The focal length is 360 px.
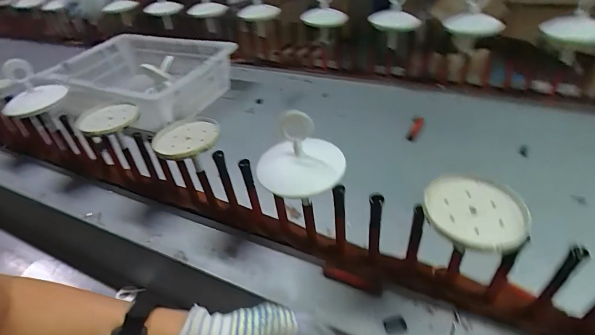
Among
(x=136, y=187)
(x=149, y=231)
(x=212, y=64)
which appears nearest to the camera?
(x=149, y=231)

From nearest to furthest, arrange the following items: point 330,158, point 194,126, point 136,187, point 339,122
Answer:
point 330,158, point 194,126, point 136,187, point 339,122

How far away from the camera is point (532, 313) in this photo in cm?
46.4

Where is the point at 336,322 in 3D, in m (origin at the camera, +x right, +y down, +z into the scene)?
(0.057, 0.227, 0.526)

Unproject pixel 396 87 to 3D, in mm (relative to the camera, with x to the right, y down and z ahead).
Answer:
(277, -221, 996)

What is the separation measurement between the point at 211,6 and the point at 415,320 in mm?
986

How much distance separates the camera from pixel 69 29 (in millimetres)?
1536

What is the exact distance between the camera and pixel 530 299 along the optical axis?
474 mm

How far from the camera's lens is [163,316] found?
1.244 feet

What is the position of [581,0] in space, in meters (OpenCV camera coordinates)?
(0.599, -0.352, 0.755)

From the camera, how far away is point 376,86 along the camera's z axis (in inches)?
41.37

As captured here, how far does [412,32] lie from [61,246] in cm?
105.3

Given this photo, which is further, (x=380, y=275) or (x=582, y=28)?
(x=582, y=28)

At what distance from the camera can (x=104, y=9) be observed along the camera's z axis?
4.075 feet

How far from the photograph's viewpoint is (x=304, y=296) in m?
0.557

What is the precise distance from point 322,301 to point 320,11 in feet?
2.406

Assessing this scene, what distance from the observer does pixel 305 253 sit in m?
0.608

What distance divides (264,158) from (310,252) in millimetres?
200

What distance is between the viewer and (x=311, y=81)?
1071mm

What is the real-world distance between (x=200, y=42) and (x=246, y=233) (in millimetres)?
661

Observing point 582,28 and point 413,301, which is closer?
point 413,301

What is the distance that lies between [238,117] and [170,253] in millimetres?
549
